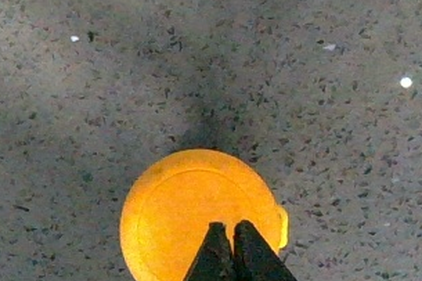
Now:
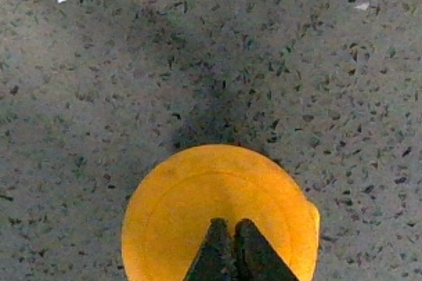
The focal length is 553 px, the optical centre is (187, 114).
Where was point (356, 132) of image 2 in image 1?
[324, 153]
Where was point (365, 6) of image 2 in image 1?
[332, 47]
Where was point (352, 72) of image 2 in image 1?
[321, 102]
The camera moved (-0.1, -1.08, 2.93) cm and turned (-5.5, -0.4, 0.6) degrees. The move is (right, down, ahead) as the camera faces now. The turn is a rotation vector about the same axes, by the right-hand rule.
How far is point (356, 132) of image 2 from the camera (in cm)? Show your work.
Same point in image 1: (324, 153)
Lens distortion: small
Without the rotation = (324, 153) rotated by (5.5, 0.4, -0.6) degrees = (328, 98)
Parallax in y = 98 − 132 = -34 px
Pixels from centre = 98 − 114 = -16 px
Depth = (focal length × move down − pixels from centre × move ahead) ÷ parallax = (553 × (-1.08) − (-16) × 2.93) ÷ (-34) = (-597.24 − (-46.88)) ÷ (-34) = -550.36 ÷ (-34) = 16.2 cm
